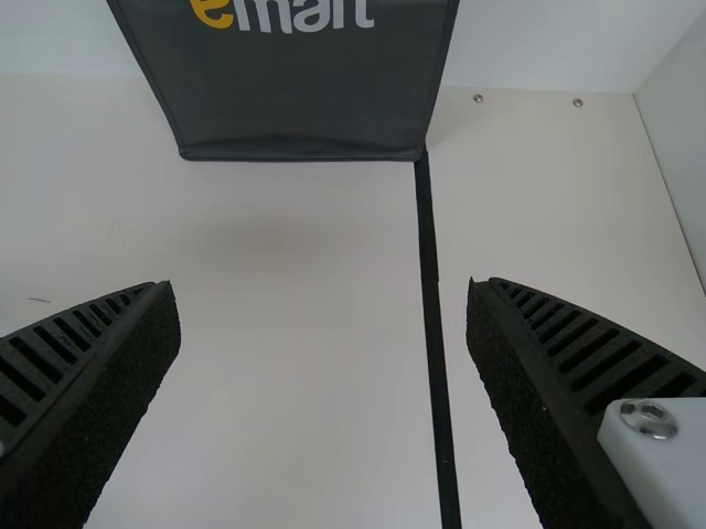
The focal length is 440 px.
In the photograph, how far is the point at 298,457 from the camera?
39.1 centimetres

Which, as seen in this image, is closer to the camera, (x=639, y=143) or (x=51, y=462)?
(x=51, y=462)

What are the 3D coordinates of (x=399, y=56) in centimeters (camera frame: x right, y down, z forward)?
(4.3, -19.2, 39.9)

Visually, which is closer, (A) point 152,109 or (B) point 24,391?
(B) point 24,391

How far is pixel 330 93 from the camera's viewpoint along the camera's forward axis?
1.420ft

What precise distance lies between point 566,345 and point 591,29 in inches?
22.83

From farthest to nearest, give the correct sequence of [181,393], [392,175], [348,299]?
[392,175]
[348,299]
[181,393]

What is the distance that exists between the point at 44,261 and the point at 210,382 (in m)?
0.23

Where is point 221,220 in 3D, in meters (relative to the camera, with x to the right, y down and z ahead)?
(-0.151, -0.049, 0.491)

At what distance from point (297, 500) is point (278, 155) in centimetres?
36.9

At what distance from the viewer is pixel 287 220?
1.624 ft

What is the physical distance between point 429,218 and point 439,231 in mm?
20

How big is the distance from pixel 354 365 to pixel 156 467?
20.0cm

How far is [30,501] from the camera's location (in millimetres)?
61

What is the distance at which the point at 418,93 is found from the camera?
44.5 cm

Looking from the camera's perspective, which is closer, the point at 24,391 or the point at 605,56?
the point at 24,391

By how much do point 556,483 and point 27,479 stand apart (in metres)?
0.08

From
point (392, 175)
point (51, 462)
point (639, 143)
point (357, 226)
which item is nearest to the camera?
point (51, 462)

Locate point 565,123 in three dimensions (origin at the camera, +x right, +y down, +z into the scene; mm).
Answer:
(284, -188, 577)

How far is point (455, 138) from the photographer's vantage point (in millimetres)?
557

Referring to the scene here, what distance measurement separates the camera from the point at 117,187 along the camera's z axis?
50.5 centimetres

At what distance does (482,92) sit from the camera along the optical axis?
596 mm

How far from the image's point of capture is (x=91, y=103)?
55.8cm
